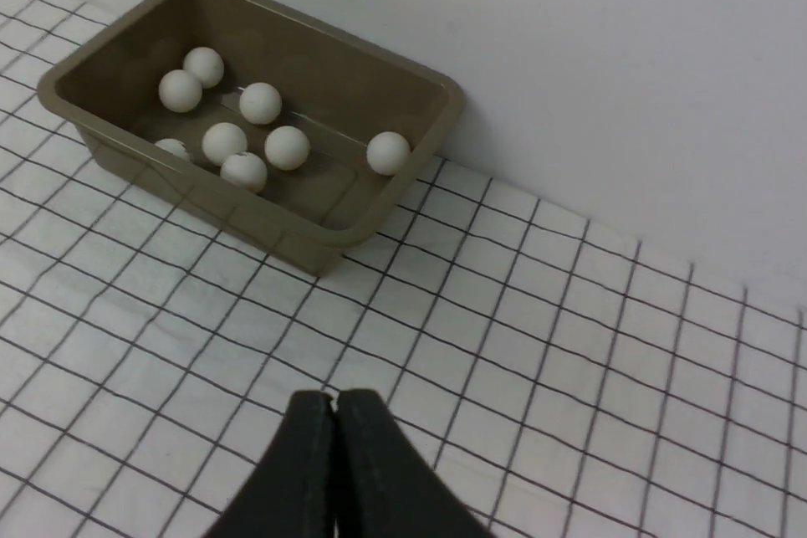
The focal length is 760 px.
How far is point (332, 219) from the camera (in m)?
0.626
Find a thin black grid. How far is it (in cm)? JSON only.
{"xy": [507, 288], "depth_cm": 62.7}
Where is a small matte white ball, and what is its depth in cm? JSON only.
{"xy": [180, 84], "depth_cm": 65.8}
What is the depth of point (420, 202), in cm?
66.7
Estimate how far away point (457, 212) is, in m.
0.668
